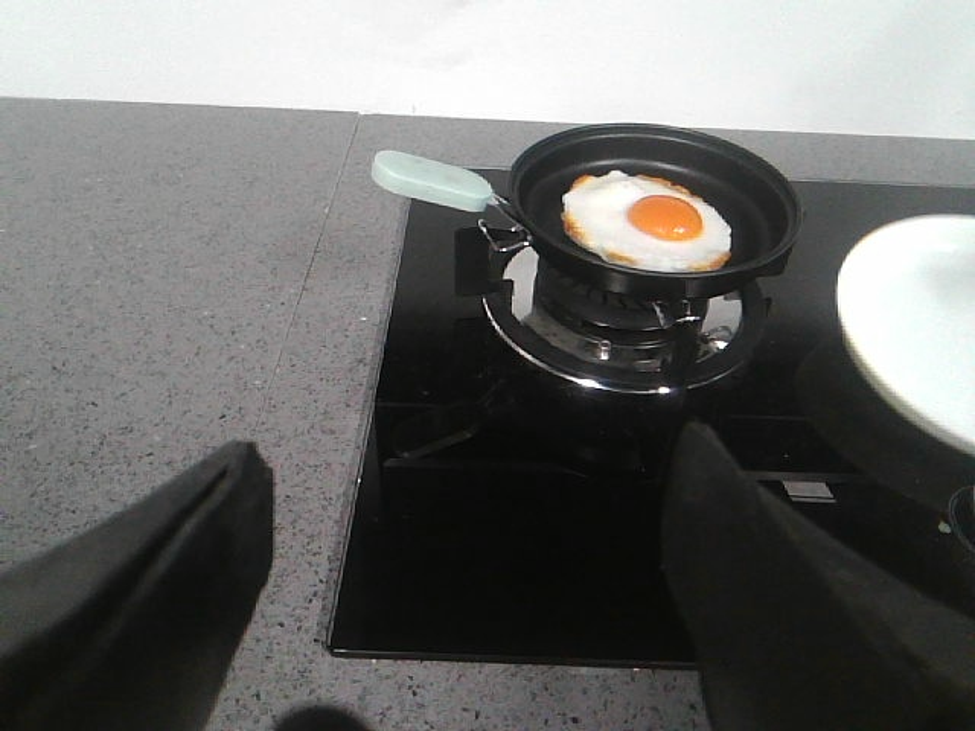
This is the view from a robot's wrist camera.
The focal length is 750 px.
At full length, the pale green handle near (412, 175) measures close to 2.6 in.
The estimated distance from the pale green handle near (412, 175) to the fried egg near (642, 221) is 5.3 in.
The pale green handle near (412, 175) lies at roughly 14.9 in from the camera.
